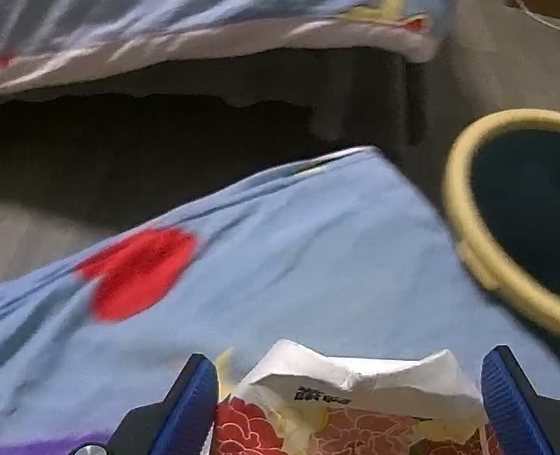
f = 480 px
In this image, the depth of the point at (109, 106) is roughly 85.3 centimeters.
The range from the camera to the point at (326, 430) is 11.3 centimeters.
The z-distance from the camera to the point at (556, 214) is 47.8 centimeters.
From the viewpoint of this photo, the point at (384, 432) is 11.2 centimeters away.
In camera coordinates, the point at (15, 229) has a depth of 67.7 centimeters.
